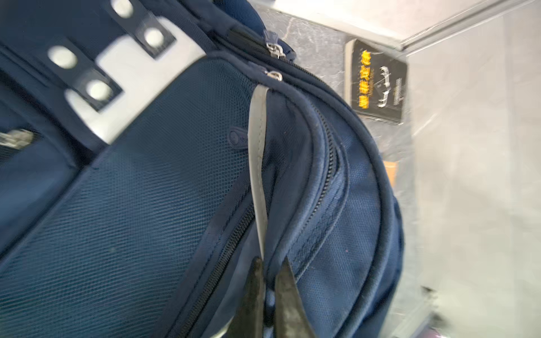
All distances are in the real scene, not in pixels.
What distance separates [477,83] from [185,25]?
27.46 inches

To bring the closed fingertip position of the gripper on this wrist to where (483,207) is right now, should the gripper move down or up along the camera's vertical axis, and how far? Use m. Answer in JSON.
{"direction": "down", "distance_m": 0.063}

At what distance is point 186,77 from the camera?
0.512ft

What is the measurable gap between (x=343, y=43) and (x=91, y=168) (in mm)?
476

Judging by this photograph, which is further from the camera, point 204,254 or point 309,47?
point 309,47

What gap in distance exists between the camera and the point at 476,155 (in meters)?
0.504

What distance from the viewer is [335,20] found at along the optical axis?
41.0 centimetres

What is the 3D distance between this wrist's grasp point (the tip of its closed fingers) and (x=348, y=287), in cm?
5.2

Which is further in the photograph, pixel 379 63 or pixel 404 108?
pixel 404 108

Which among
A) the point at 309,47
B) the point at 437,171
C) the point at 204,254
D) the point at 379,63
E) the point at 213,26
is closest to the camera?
the point at 204,254

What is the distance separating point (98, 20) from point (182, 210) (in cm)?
15.1

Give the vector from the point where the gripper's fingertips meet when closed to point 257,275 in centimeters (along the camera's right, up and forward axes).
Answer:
(-0.4, 0.5, -1.3)

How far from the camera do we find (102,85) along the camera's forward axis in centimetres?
14.2

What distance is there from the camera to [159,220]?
0.423ft

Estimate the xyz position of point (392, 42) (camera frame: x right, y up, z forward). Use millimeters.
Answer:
(350, 318, 541)

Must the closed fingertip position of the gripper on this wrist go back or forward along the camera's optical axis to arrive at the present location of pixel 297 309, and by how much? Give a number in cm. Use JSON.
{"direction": "back", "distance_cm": 2.8}

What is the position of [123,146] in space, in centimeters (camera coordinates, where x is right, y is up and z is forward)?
(-10.9, 1.1, 14.0)

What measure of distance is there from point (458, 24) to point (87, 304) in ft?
2.683

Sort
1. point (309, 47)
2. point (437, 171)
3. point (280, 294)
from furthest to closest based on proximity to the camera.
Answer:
point (437, 171) > point (309, 47) > point (280, 294)

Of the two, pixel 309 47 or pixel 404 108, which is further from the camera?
pixel 404 108

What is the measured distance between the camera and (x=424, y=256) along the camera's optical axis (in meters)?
0.621

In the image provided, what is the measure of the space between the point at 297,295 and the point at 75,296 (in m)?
0.146

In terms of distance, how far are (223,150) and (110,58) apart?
110 millimetres

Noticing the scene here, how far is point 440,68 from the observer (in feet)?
1.783

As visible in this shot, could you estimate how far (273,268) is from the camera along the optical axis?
3.11 inches

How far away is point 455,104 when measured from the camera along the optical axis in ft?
1.727

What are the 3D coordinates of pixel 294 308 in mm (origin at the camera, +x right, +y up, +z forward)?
(9, -48, 67)
